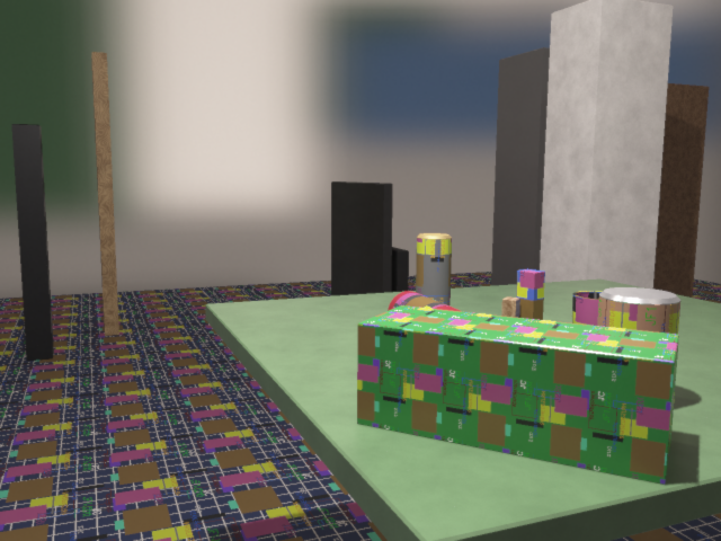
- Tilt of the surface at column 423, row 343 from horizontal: 90°
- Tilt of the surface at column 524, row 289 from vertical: 0°
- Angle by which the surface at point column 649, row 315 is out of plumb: 0°
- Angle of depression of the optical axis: 8°
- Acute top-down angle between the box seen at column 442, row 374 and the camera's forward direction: 63°
